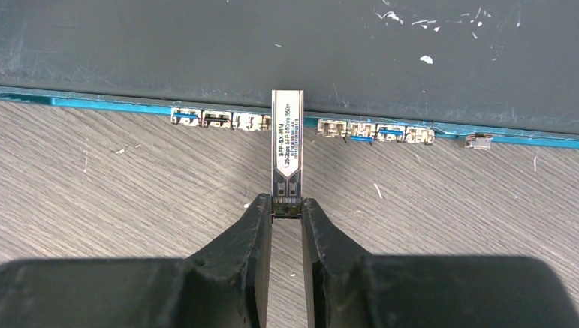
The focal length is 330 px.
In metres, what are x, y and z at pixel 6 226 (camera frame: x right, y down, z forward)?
(-0.161, 0.036, 0.185)

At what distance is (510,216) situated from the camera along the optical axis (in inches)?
7.50

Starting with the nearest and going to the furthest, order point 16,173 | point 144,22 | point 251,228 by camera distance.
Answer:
point 251,228
point 144,22
point 16,173

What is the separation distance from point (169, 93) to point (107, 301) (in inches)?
4.77

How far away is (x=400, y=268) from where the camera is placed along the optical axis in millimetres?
34

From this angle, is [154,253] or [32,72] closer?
[32,72]

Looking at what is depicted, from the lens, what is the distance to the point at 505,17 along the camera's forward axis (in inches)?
5.55

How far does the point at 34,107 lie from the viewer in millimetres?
181

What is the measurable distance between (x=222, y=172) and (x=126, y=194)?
5.6 cm

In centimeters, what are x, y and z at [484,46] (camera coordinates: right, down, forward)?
(8.6, -5.2, 14.1)

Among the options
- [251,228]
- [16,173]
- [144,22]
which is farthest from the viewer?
[16,173]

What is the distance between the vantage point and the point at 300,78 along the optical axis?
0.462 ft

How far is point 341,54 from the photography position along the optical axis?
141mm

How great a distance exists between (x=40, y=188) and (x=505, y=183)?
27.0cm

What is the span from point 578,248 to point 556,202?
33 mm

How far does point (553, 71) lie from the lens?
14.3cm

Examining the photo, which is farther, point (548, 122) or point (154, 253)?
point (154, 253)

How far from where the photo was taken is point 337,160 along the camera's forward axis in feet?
0.612

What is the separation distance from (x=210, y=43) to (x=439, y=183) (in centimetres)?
14.6

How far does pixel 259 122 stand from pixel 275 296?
4.12 inches

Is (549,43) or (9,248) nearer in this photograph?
(549,43)

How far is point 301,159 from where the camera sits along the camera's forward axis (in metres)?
0.136

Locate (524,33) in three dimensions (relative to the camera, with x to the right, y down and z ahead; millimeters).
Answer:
(104, -58, 141)
